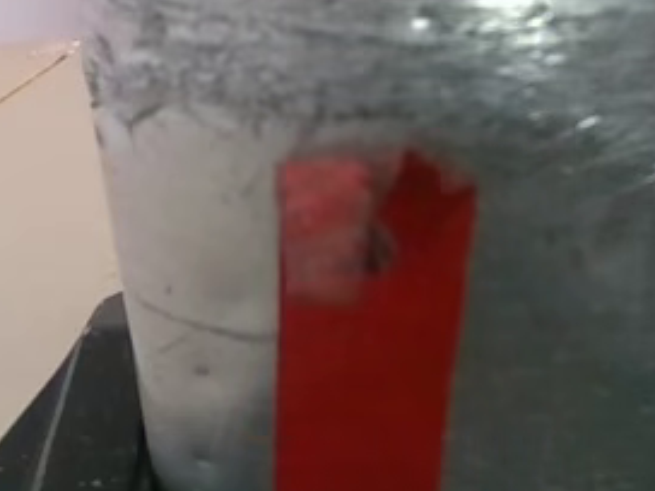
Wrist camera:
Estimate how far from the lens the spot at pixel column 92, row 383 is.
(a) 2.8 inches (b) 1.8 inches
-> a
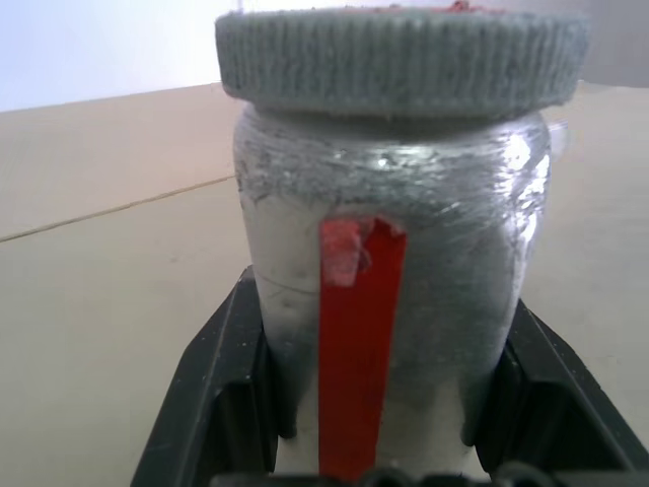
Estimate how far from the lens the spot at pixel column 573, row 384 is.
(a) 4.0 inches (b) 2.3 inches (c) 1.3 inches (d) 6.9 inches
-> b
